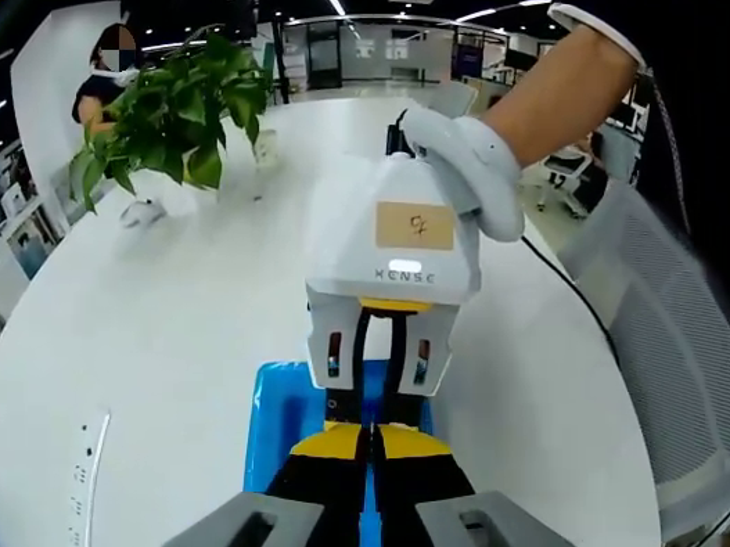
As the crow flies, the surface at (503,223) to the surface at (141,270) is 495 mm.
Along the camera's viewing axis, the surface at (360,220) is 96 mm out.
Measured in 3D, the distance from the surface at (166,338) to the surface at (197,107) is 295 mm.
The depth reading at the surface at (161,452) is 182 mm.
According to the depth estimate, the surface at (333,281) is 97 mm from the camera.
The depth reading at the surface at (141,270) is 374 mm.
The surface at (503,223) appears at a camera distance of 101 mm.
